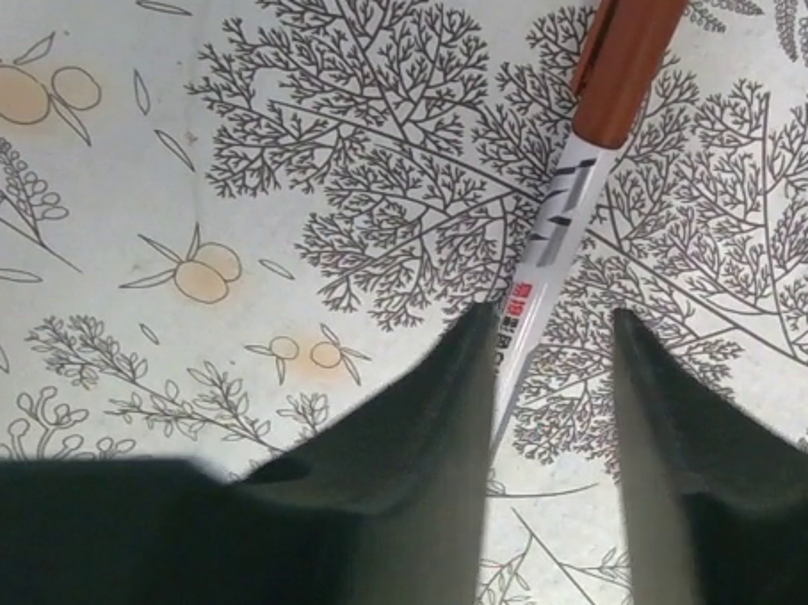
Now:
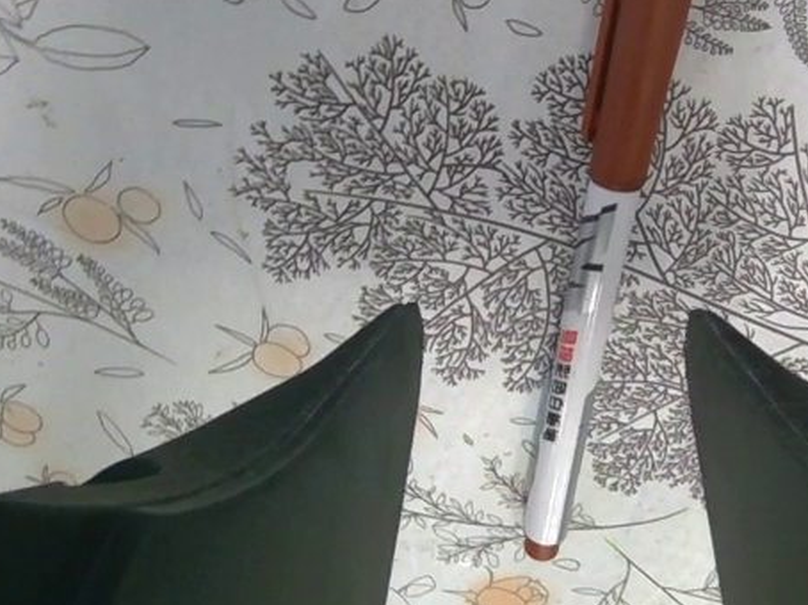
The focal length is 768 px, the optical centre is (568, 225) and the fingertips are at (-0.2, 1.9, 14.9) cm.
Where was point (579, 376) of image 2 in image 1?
[525, 332]
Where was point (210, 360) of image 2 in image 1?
[124, 273]
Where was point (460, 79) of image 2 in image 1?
[457, 10]
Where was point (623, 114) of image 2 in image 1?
[617, 73]
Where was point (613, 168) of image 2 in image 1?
[598, 125]
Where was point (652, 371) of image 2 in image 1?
[590, 338]
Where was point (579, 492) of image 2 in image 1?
[496, 457]
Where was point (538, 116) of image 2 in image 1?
[528, 62]
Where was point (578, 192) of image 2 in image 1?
[553, 146]
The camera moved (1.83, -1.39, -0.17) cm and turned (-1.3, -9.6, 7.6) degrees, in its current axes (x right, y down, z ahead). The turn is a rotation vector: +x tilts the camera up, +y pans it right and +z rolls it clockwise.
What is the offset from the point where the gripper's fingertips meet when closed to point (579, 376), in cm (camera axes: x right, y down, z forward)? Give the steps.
Same point in image 1: (525, 332)
Lens distortion: small
With the camera's turn undone = (525, 332) rotated by (1.3, 9.6, -7.6) degrees = (667, 311)
Parallax in x = 667 − 579 = 88 px
Pixels from centre = 667 − 568 = 99 px
Depth = (focal length × move right − pixels from centre × move ahead) / parallax = (768 × 1.83 − 99 × (-0.17)) / 88 = (1405.44 − (-16.83)) / 88 = 1422.27 / 88 = 16.2 cm
Right of the camera = (x − centre x) × depth / focal length = (579 − 568) × 16.2 / 768 = 0.2 cm
Down from the camera = (y − centre y) × depth / focal length = (376 − 225) × 16.2 / 768 = 3.2 cm
Offset = (right, down, depth) − fingertips = (0.2, 3.2, 16.2) − (-0.2, 1.9, 14.9) = (0.4, 1.3, 1.3) cm
If I closed now, would that point be between the fingertips? no
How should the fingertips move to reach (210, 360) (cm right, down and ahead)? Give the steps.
Same point in image 1: (124, 273)
Lens distortion: small
With the camera's turn undone = (124, 273) rotated by (1.3, 9.6, -7.6) degrees = (290, 298)
Parallax in x = 290 − 210 = 80 px
Pixels from centre = 290 − 568 = -278 px
Depth = (focal length × move right − pixels from centre × move ahead) / parallax = (768 × 1.83 − (-278) × (-0.17)) / 80 = (1405.44 − 47.26) / 80 = 1358.18 / 80 = 17.0 cm
Right of the camera = (x − centre x) × depth / focal length = (210 − 568) × 17.0 / 768 = -7.9 cm
Down from the camera = (y − centre y) × depth / focal length = (360 − 225) × 17.0 / 768 = 3.0 cm
Offset = (right, down, depth) − fingertips = (-7.9, 3.0, 17.0) − (-0.2, 1.9, 14.9) = (-7.7, 1.1, 2.1) cm
If I closed now, would that point be between the fingertips? no
